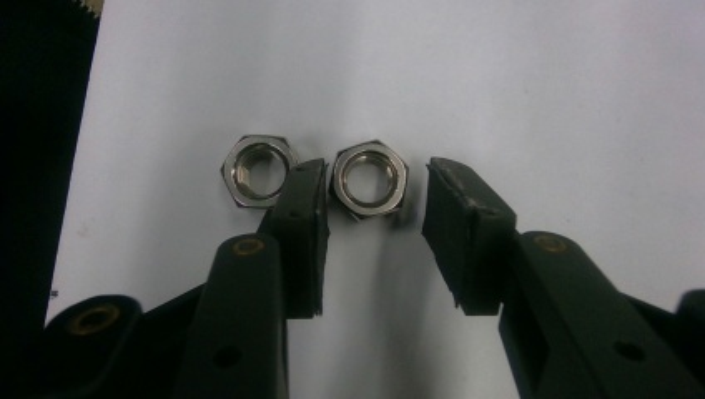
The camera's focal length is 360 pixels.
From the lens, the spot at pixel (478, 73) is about 12cm away.
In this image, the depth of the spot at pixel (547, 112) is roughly 11cm.
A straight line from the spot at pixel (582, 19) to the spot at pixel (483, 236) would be 10cm long.
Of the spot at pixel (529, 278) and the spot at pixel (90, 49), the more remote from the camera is the spot at pixel (90, 49).
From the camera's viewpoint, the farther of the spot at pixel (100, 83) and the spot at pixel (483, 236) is the spot at pixel (100, 83).
